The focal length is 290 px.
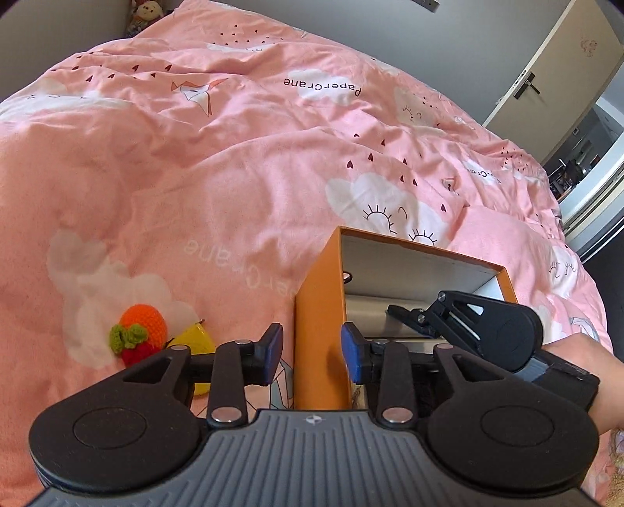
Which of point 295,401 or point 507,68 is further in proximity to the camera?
point 507,68

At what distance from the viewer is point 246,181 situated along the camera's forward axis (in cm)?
32.6

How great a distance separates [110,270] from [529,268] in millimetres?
574

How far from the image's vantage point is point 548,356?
130 millimetres

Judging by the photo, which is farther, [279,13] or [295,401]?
[279,13]

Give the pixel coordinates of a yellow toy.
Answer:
(195, 343)

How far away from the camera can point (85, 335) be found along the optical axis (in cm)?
16.8

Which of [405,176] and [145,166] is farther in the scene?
[405,176]

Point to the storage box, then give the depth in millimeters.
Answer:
[320,312], 217 millimeters

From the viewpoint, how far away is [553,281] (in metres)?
0.52

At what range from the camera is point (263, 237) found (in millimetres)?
300

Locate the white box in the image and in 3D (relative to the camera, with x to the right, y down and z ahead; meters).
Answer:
(367, 312), at (0.056, 0.053, 0.295)

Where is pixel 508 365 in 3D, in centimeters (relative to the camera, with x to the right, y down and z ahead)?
(12.4, 6.6, 14.5)

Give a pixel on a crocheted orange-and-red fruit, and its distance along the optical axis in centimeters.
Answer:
(140, 332), 17.9 centimeters

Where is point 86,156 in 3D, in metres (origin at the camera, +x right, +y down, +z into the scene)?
(-0.203, -0.094, 0.190)

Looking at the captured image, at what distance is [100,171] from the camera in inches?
8.08

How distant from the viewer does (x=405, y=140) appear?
56.0 cm

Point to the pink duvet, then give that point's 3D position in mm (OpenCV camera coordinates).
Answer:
[195,176], at (-130, -95, 297)

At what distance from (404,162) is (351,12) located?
148.4 cm

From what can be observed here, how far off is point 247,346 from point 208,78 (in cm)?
52.3

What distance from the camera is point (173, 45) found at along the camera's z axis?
0.47m

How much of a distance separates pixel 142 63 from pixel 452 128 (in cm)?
93.3
